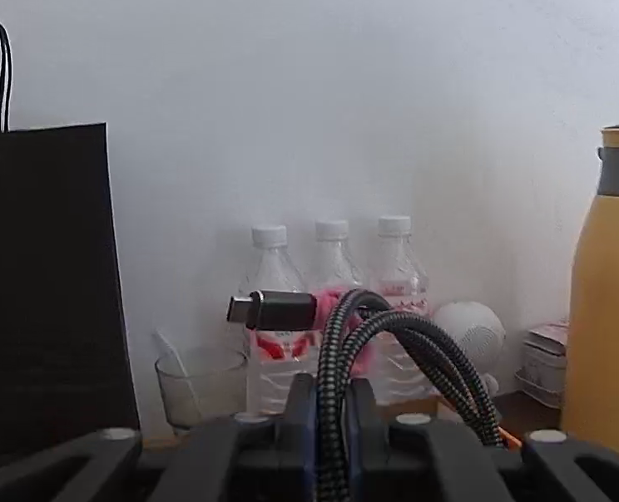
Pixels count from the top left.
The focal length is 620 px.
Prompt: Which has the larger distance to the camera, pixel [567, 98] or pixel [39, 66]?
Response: pixel [567, 98]

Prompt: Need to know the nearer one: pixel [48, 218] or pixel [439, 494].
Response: pixel [439, 494]

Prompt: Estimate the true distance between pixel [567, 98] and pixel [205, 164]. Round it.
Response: roughly 44 cm

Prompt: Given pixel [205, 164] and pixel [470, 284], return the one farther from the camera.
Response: pixel [470, 284]

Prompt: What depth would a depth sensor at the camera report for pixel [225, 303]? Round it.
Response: roughly 61 cm

